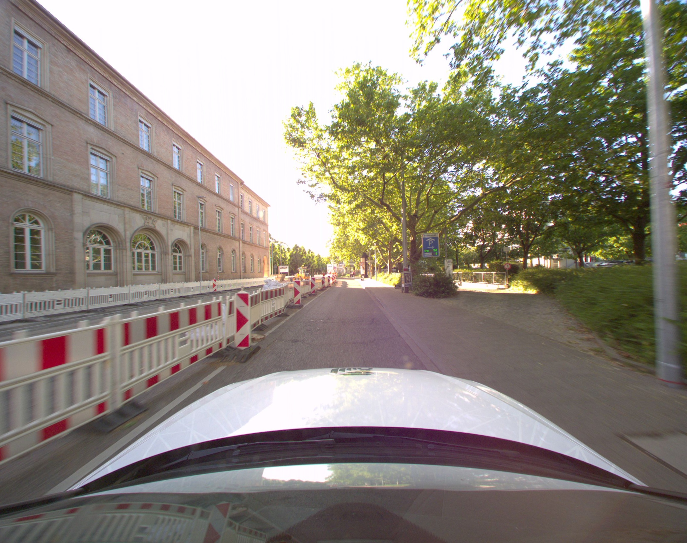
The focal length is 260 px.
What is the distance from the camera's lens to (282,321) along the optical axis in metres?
8.30

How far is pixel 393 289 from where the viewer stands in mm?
19296

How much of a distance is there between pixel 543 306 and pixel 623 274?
10.0 feet

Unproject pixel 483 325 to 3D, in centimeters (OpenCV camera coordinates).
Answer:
(344, 139, 654)

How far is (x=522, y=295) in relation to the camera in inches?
494

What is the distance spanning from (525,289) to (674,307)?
1195 cm

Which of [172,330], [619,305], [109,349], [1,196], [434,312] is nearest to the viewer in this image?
[109,349]

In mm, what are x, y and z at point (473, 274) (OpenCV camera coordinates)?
(11367, 419, 23371)

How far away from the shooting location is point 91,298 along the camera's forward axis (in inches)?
462

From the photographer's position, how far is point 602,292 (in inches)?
190

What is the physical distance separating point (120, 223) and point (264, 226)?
28.2 meters

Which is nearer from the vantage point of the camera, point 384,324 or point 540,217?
point 384,324

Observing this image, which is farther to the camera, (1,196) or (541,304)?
(1,196)

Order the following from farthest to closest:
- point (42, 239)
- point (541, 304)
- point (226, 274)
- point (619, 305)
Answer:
point (226, 274) → point (42, 239) → point (541, 304) → point (619, 305)

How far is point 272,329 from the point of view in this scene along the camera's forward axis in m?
7.02

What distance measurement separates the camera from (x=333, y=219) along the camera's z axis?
3147 cm

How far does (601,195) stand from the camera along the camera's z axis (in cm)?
1369

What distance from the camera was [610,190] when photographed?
13.8m

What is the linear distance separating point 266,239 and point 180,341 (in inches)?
1679

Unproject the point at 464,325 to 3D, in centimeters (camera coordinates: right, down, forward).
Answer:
(301, 142, 667)

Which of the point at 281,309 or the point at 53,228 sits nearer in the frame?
the point at 281,309

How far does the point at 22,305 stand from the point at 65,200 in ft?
20.3

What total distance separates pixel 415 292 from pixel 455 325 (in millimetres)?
6979
